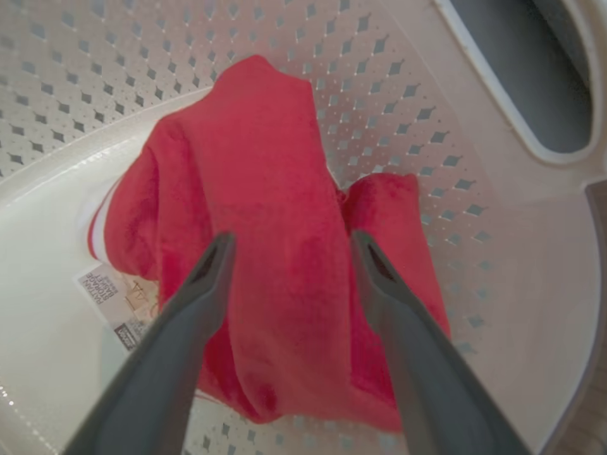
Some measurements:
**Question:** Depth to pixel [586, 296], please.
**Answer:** 101 mm

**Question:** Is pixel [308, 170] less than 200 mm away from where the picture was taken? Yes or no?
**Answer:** yes

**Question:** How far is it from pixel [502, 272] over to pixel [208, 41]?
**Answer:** 192 mm

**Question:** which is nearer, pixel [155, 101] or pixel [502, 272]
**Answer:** pixel [502, 272]

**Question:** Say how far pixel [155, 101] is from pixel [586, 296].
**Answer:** 237 mm

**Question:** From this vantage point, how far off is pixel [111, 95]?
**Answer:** 174 mm

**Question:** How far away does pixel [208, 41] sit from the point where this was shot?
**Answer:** 174 mm

